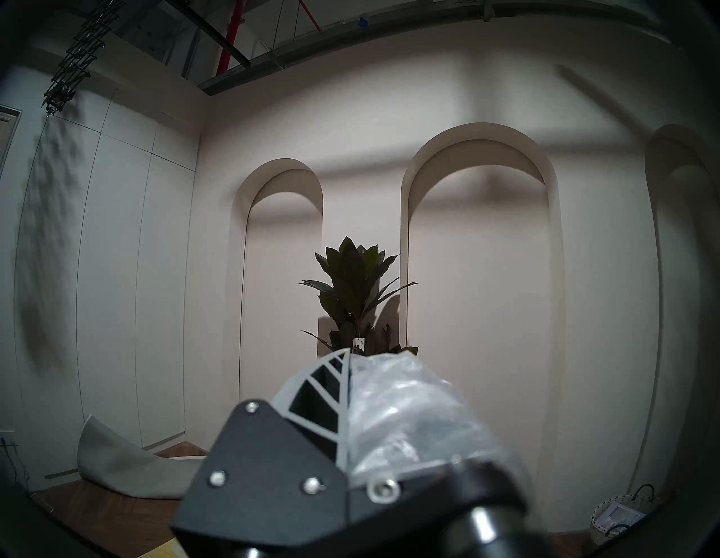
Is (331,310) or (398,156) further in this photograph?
(398,156)

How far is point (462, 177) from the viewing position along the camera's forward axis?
1.574 m

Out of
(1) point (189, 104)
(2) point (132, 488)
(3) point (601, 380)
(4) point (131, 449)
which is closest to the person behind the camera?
(3) point (601, 380)

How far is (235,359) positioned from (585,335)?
7.230ft

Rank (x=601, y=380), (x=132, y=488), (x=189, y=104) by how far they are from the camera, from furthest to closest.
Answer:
(x=189, y=104)
(x=132, y=488)
(x=601, y=380)

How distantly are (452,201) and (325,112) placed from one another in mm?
1020

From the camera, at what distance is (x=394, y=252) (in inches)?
59.04

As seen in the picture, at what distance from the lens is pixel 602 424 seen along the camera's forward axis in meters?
1.043

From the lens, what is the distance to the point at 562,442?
1.111 meters

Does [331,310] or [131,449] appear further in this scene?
[131,449]

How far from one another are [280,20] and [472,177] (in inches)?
140.07

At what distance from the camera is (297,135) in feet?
5.938

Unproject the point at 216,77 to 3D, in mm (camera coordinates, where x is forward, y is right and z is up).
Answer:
(2163, -1247, 1798)

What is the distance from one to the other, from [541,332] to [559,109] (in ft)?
3.883

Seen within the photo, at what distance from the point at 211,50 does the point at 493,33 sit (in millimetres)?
3157

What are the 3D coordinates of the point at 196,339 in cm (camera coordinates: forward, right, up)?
(199.7, -121.4, -47.5)

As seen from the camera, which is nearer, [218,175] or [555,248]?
[555,248]

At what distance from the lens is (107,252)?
4.945 feet

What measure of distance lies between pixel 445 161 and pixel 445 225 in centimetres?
40.0

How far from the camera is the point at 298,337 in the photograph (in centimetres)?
187.1

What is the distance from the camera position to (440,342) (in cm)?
154.9

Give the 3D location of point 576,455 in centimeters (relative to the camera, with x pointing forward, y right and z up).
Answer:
(107.4, 108.3, -87.0)

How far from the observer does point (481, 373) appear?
144.9 centimetres
